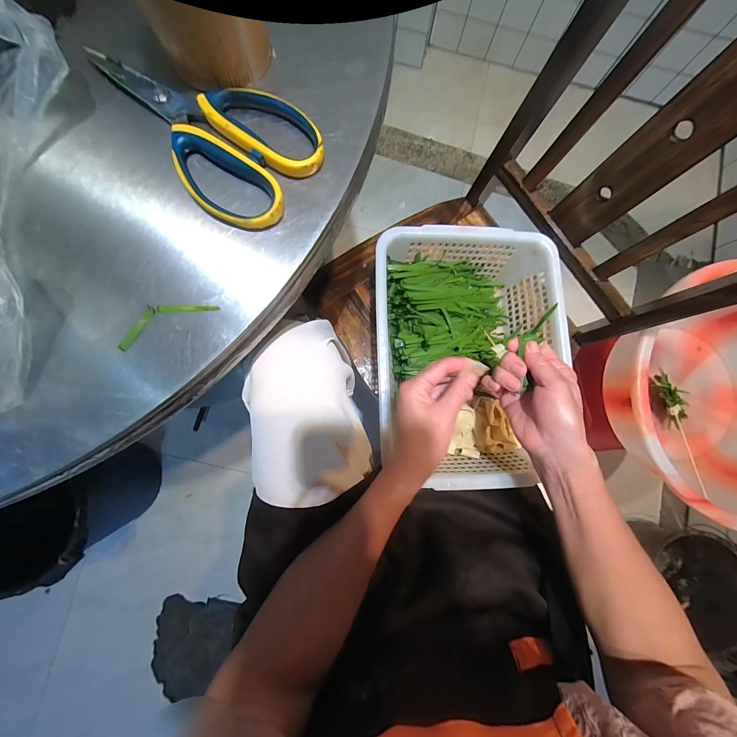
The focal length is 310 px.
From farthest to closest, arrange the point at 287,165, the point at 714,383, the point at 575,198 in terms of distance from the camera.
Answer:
the point at 714,383, the point at 575,198, the point at 287,165

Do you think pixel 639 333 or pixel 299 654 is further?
pixel 639 333

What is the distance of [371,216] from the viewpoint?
3.256ft

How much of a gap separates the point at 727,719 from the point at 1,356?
527mm

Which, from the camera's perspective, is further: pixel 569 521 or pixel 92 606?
pixel 92 606

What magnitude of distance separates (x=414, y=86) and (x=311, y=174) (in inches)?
42.21

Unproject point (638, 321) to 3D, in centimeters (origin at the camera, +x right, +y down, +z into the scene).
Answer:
(38.4, -6.6, 44.3)

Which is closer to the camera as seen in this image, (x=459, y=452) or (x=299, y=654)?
(x=299, y=654)

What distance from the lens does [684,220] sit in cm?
35.0

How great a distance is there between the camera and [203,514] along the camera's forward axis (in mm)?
887

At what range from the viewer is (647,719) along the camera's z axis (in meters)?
0.231

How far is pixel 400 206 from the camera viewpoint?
1012 mm

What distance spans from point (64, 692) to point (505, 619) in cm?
121.6

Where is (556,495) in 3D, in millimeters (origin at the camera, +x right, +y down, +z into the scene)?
(191, 129, 316)

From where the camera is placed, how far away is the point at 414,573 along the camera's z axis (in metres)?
0.360

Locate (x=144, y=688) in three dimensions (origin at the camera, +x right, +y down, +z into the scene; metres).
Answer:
(-0.655, 0.937, 0.909)

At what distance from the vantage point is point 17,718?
792 millimetres

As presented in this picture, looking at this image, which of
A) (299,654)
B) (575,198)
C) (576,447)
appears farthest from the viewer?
(575,198)

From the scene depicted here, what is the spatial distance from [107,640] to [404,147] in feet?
5.625

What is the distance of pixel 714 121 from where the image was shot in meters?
0.287

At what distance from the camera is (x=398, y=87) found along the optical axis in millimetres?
988

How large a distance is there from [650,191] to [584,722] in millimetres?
499

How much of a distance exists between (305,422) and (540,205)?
47.8 cm
